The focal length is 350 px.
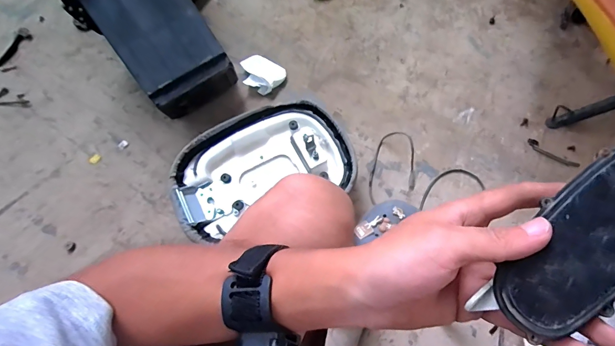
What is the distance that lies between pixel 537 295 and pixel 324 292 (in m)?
0.12

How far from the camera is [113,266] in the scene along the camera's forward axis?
0.918 ft

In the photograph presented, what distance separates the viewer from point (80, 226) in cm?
80.0

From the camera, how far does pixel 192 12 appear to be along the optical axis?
29.33 inches

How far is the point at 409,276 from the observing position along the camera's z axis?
182mm

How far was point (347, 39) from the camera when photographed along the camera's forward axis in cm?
91.3

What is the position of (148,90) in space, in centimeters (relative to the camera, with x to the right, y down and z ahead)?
(-31.6, -16.7, 74.7)

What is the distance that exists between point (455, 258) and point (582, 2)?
0.75m

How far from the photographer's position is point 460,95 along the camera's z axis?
2.663 feet

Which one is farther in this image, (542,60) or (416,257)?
(542,60)

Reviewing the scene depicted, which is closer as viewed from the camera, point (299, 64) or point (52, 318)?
point (52, 318)

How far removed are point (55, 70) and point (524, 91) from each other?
1.15m

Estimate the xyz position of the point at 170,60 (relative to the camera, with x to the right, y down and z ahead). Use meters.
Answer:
(-0.278, -0.234, 0.761)

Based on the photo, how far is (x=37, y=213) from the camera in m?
0.82

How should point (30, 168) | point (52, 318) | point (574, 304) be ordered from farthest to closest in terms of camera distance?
point (30, 168) > point (52, 318) > point (574, 304)

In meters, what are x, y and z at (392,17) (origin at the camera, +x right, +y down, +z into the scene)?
(0.232, -0.418, 0.919)

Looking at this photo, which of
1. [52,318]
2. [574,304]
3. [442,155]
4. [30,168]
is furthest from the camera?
[30,168]

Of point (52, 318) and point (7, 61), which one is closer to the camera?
point (52, 318)

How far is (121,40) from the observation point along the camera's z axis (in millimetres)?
740

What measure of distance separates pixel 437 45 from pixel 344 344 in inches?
29.26

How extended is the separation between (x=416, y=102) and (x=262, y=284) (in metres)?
0.71

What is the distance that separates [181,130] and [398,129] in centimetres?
51.7

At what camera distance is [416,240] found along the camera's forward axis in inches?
7.38
